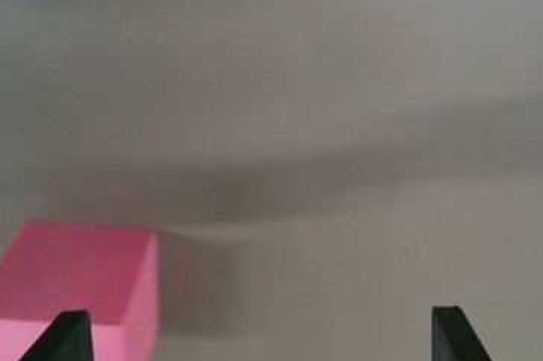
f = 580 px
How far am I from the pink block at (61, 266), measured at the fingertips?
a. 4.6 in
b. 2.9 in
a
